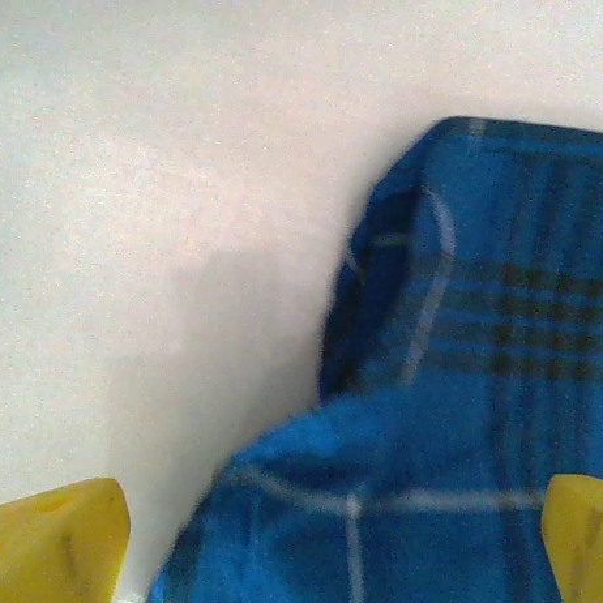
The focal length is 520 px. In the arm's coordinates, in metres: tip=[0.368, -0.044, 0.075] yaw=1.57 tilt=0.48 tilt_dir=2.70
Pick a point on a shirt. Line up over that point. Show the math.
Shirt: at (534, 393)
Spot straight below the gripper: (302, 449)
Offset right in the picture ≈ 0.072 m
Offset up in the picture ≈ 0.009 m
Picture right, in the arm's axes = (cos(yaw), sin(yaw)) = (cos(1.57), sin(1.57)) = (0.001, 1.000)
Picture up, in the arm's axes = (-sin(yaw), cos(yaw)) = (-1.000, 0.001)
Move = offset right × picture right + offset up × picture up = 0.072 × (0.001, 1.000) + 0.009 × (-1.000, 0.001) = (-0.009, 0.072) m
Target = tip + move = (0.368, -0.044) + (-0.009, 0.072) = (0.359, 0.028) m
Length of the move = √((-0.009)² + 0.072²) = 0.073 m
Lined up before moving (within 0.02 m)? 0.073 ≥ 0.02, so no
